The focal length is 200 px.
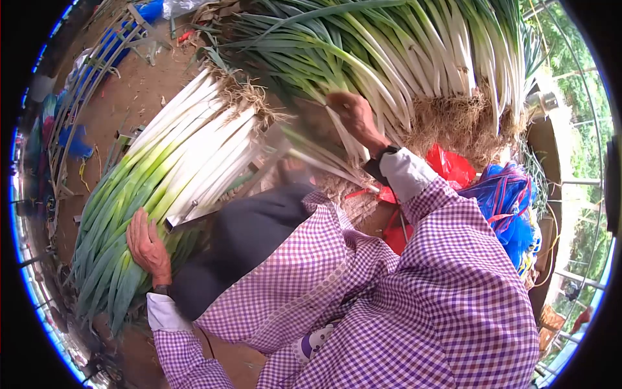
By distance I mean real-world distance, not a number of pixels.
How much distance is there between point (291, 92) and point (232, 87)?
0.394 meters

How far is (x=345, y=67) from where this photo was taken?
59.5 cm

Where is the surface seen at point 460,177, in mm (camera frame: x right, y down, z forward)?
(597, -42, 671)

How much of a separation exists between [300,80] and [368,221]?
0.616 meters

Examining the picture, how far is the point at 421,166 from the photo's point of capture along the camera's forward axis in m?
0.322

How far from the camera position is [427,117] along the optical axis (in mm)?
515

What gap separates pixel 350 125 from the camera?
0.377 meters

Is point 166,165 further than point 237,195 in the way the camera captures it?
No

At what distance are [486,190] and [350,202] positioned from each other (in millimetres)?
544

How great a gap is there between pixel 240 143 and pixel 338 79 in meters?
0.365

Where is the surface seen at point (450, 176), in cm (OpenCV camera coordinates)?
(54.0, -4.6, 67.7)

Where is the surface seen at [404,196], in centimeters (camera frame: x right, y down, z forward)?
(16.6, 1.6, 35.4)

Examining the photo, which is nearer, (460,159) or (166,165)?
(166,165)

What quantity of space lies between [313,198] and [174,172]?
0.331 m

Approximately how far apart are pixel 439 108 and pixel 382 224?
517mm

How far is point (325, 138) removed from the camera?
0.739 meters

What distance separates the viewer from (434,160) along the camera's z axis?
0.659 metres

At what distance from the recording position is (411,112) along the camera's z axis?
0.516 m

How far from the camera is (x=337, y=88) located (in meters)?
0.589

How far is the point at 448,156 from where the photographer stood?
0.698 m
